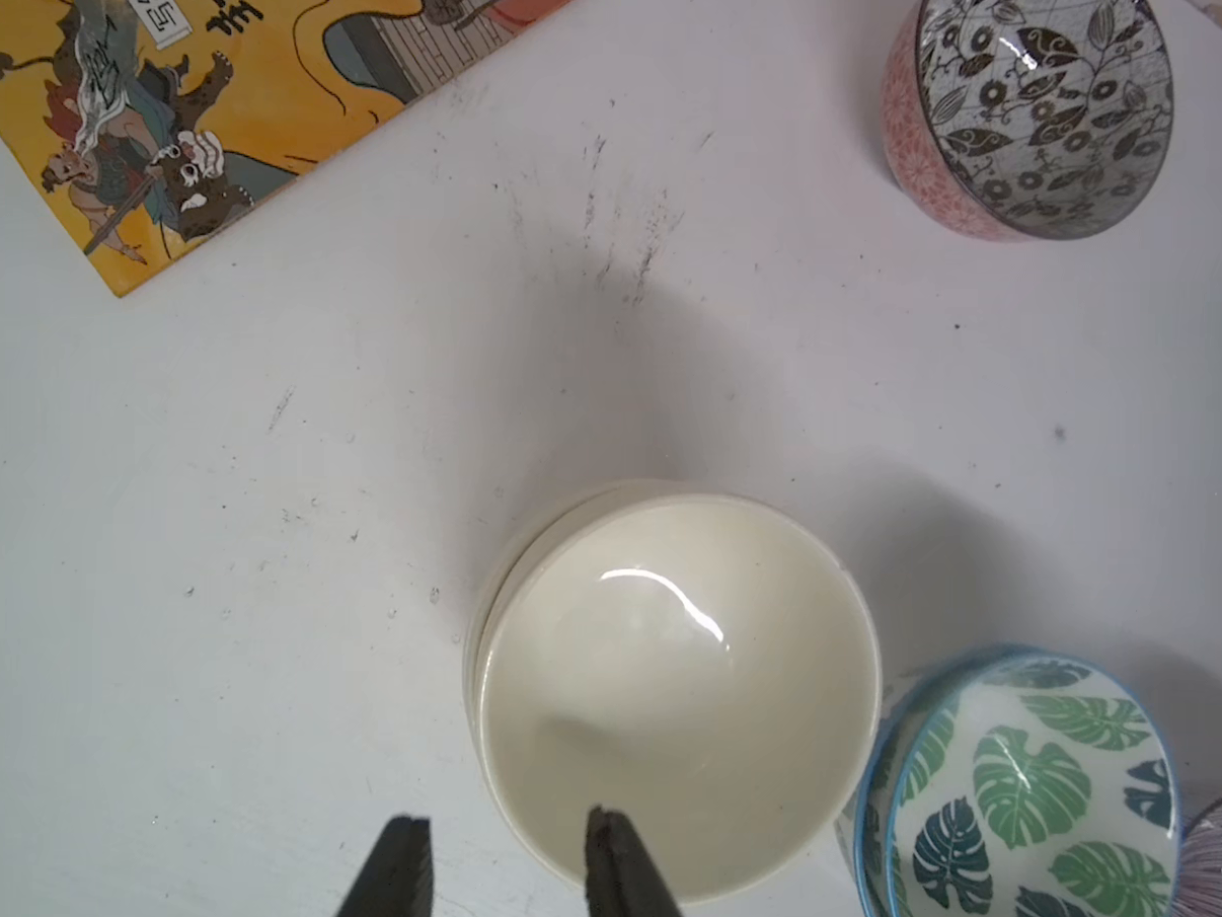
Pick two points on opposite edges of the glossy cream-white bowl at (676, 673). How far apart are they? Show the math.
True span ≈ 11.5 cm
Edge pixels: (475, 656), (874, 727)
Apparent span = √((874 - 475)² + (727 - 656)²) = 405 px
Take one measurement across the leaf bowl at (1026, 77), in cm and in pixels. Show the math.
True span ≈ 11.8 cm
Edge pixels: (884, 78), (1170, 78)
Apparent span = 1170 - 884 = 286 px
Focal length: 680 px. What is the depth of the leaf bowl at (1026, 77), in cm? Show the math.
Depth = focal length · true span / apparent span = 680 · 11.8 / 286 = 28.1 cm
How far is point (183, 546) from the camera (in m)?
0.246
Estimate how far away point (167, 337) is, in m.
0.247
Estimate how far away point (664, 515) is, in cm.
19.7
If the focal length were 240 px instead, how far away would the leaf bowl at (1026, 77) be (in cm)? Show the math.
Depth = focal length · true span / apparent span = 240 · 11.8 / 286 = 9.9 cm
